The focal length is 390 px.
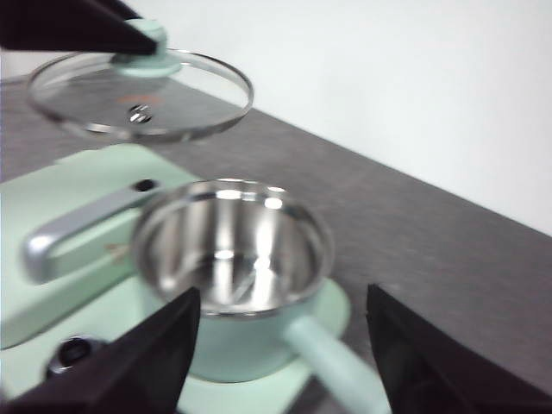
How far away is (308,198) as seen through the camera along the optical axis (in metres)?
0.611

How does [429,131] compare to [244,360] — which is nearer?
[244,360]

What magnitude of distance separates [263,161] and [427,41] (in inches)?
12.72

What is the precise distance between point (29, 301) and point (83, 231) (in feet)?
0.209

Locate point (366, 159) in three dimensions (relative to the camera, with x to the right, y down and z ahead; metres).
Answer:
(0.159, -0.089, 0.745)

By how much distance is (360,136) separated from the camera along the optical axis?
0.749m

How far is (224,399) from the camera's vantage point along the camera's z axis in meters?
0.292

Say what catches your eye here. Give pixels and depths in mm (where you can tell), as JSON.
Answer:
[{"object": "lid", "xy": [139, 94]}, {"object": "steamer", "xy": [231, 268], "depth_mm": 373}]

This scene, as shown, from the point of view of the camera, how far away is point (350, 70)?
70.3cm

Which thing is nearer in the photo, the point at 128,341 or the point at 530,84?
the point at 128,341

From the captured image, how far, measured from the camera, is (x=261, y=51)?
796 millimetres

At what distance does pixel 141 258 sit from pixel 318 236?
140 millimetres

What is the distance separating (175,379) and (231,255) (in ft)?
0.913

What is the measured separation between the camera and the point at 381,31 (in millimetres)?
643

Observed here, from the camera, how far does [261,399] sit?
296 mm

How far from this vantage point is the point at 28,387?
27.7 cm

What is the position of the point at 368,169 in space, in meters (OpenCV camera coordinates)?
(0.157, -0.066, 0.712)
